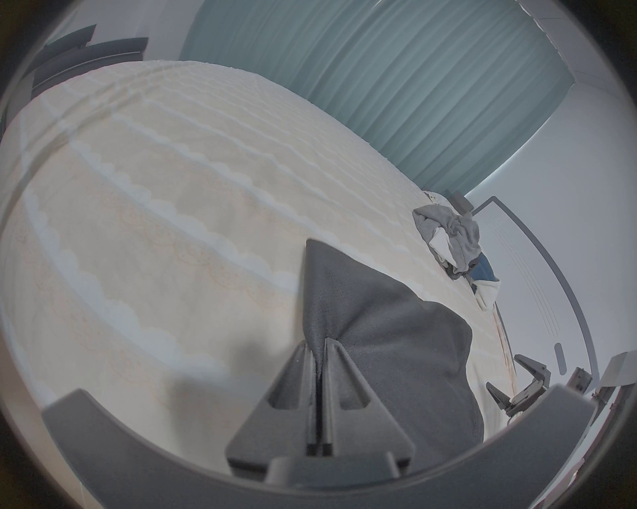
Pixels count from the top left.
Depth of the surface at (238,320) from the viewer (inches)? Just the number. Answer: 3.8
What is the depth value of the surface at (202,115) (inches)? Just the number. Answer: 7.5
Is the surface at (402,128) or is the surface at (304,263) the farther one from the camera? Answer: surface at (402,128)
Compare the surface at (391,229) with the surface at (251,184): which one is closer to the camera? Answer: surface at (251,184)
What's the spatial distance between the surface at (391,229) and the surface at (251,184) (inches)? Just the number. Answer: 9.9
